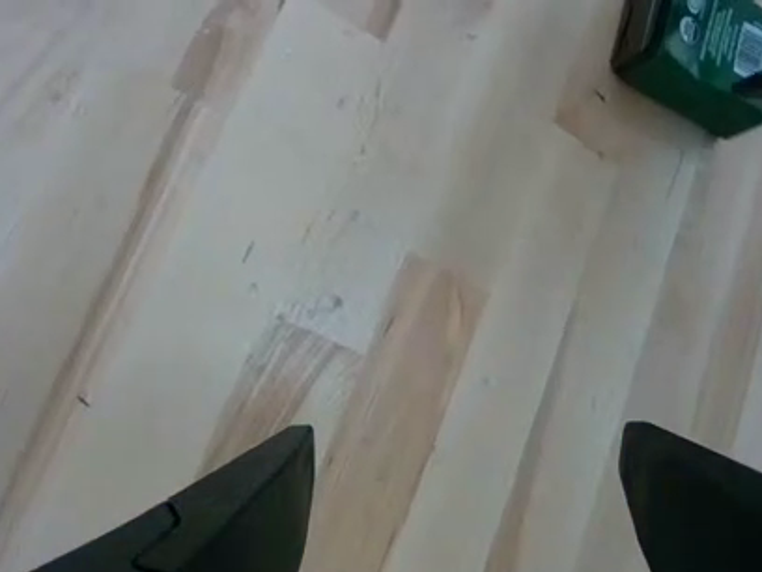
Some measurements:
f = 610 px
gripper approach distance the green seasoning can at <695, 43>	0.226 m.
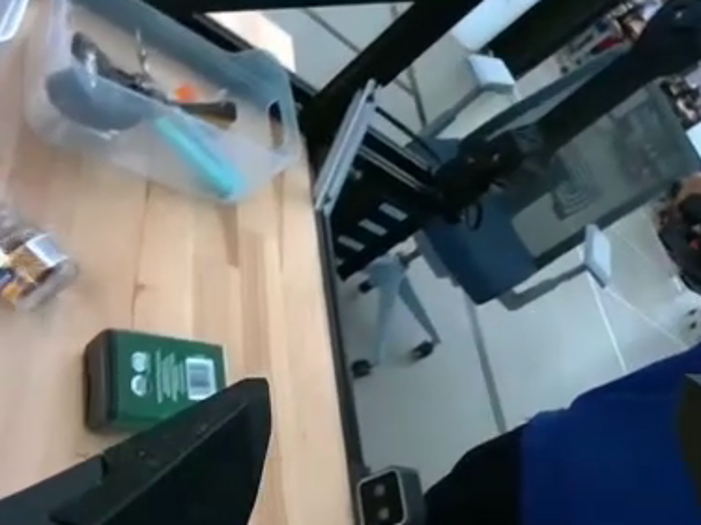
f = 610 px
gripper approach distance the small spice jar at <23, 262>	0.246 m.
